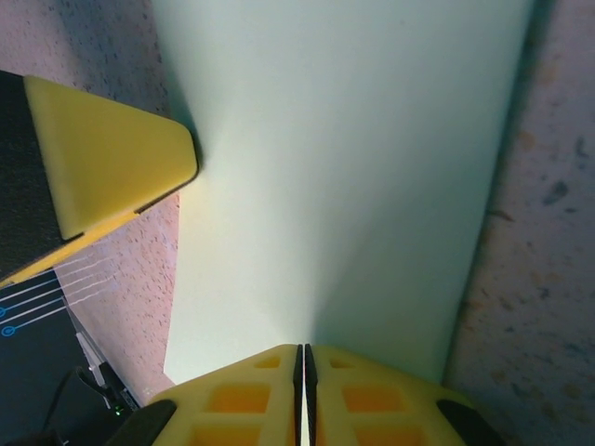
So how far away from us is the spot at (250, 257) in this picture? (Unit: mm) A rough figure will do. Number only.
106
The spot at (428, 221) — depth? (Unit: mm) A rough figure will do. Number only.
60
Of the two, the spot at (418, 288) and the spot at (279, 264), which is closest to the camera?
spot at (418, 288)
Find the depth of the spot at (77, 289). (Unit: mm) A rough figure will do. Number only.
441
